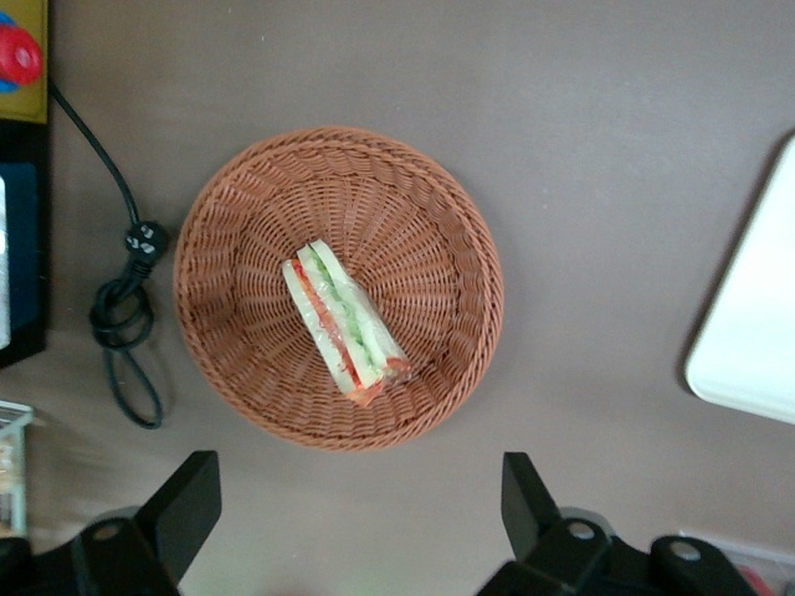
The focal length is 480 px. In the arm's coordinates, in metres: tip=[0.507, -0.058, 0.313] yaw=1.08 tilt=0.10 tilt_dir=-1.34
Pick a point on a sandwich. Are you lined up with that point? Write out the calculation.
Sandwich: at (363, 356)
Where the gripper would land: (411, 286)
Gap right in the image ~ -0.032 m
Gap up in the image ~ -0.035 m
Image right, in the arm's axes = (cos(yaw), sin(yaw)) = (cos(1.08), sin(1.08)) = (0.471, 0.882)
Image up, in the arm's axes = (-sin(yaw), cos(yaw)) = (-0.882, 0.471)
Move = gap right * image right + gap up * image up = -0.032 * (0.471, 0.882) + (-0.035) * (-0.882, 0.471) = (0.016, -0.045) m
New position = tip + move = (0.507, -0.058) + (0.016, -0.045) = (0.523, -0.103) m
Length of the move = sqrt(0.016**2 + (-0.045)**2) = 0.048 m
Lined up (within 0.02 m)? 0.048 >= 0.02, so no
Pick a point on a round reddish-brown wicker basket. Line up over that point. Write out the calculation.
Round reddish-brown wicker basket: at (401, 224)
Where the gripper would land: (411, 286)
Gap right in the image ~ -0.008 m
Gap up in the image ~ 0.058 m
Image right, in the arm's axes = (cos(yaw), sin(yaw)) = (cos(1.08), sin(1.08)) = (0.471, 0.882)
Image up, in the arm's axes = (-sin(yaw), cos(yaw)) = (-0.882, 0.471)
Move = gap right * image right + gap up * image up = -0.008 * (0.471, 0.882) + 0.058 * (-0.882, 0.471) = (-0.055, 0.020) m
New position = tip + move = (0.507, -0.058) + (-0.055, 0.020) = (0.452, -0.038) m
Length of the move = sqrt((-0.055)**2 + 0.020**2) = 0.059 m
Lined up before moving (within 0.02 m)? 0.059 >= 0.02, so no
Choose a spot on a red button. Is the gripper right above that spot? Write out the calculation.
Red button: at (20, 52)
Where the gripper would land: (411, 286)
Gap right in the image ~ -0.298 m
Gap up in the image ~ 0.195 m
Image right, in the arm's axes = (cos(yaw), sin(yaw)) = (cos(1.08), sin(1.08)) = (0.471, 0.882)
Image up, in the arm's axes = (-sin(yaw), cos(yaw)) = (-0.882, 0.471)
Move = gap right * image right + gap up * image up = -0.298 * (0.471, 0.882) + 0.195 * (-0.882, 0.471) = (-0.312, -0.171) m
New position = tip + move = (0.507, -0.058) + (-0.312, -0.171) = (0.195, -0.229) m
Length of the move = sqrt((-0.312)**2 + (-0.171)**2) = 0.356 m
Lined up (within 0.02 m)? 0.356 >= 0.02, so no
